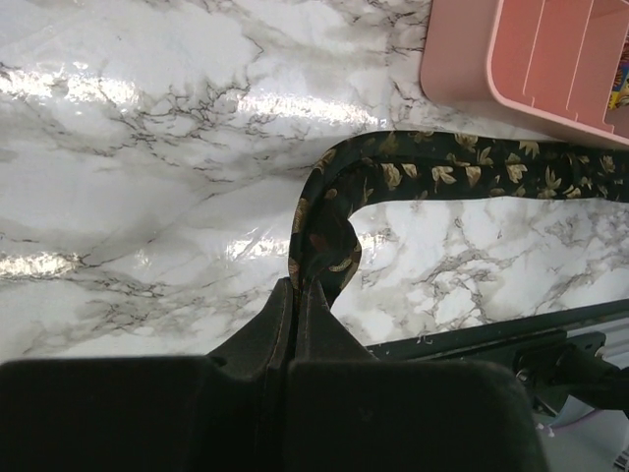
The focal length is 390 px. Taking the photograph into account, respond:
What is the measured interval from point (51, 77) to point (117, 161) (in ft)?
0.190

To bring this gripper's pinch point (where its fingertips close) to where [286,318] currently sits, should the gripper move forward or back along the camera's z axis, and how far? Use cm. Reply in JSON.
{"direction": "back", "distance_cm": 4.6}

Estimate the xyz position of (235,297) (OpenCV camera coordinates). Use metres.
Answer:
(-0.066, 0.045, 0.309)

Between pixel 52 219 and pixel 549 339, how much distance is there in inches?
23.05

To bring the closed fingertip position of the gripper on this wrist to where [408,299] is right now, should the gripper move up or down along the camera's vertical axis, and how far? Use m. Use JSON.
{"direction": "down", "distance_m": 0.041}

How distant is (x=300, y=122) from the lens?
300 mm

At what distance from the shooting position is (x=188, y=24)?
0.823 ft

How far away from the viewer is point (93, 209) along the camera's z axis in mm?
251

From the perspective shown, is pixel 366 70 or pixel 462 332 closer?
pixel 366 70

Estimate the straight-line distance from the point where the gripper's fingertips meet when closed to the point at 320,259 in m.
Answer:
0.015

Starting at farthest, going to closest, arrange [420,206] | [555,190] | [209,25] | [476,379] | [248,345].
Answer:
[555,190] → [420,206] → [209,25] → [248,345] → [476,379]

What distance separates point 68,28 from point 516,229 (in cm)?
45.1

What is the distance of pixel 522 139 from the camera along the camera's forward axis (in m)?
0.413

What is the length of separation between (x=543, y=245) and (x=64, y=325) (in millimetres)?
504

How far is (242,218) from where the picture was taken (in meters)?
0.297

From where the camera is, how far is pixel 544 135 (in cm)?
41.9

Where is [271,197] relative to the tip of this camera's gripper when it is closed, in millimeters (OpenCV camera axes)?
(-29, -53, 154)

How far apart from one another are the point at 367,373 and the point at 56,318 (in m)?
0.288

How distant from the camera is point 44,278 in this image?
9.74 inches

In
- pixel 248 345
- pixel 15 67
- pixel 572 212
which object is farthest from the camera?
pixel 572 212

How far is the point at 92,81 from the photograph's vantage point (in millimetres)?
235

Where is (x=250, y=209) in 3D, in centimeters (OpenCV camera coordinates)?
(-5.2, -2.4, 29.8)

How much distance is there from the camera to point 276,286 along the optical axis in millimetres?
135

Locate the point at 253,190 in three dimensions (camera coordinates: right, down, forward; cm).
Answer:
(-4.9, -3.9, 29.6)

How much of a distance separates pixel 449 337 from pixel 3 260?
0.409 metres

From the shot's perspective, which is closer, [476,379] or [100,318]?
[476,379]

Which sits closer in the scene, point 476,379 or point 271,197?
point 476,379
